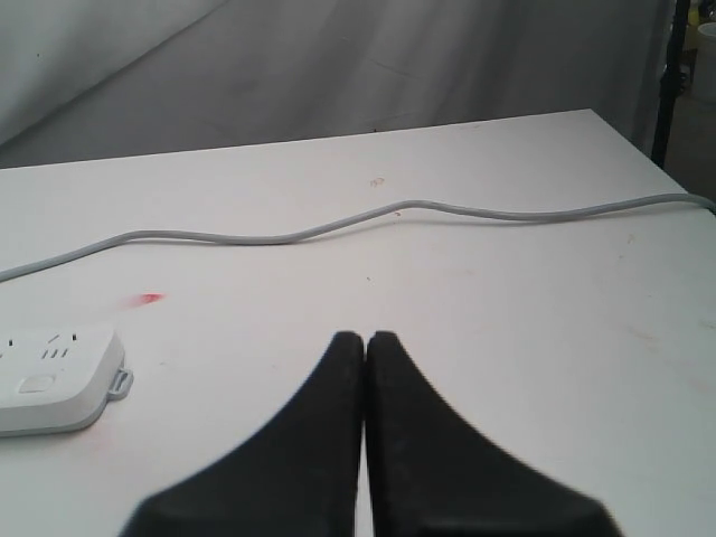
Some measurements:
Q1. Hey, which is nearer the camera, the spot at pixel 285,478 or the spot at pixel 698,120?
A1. the spot at pixel 285,478

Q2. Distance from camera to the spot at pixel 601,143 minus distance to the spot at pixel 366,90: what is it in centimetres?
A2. approx. -34.5 cm

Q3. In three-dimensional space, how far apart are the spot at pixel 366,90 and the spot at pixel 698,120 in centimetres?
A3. approx. 55.6 cm

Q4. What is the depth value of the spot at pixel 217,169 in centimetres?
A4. approx. 62.5 cm

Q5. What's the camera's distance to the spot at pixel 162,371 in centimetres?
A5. approx. 36.9 cm

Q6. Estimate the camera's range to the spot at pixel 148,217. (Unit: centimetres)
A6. approx. 54.5 cm

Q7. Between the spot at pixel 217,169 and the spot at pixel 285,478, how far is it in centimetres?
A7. approx. 59.1 cm

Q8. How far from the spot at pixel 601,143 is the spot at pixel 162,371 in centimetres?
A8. approx. 49.8 cm

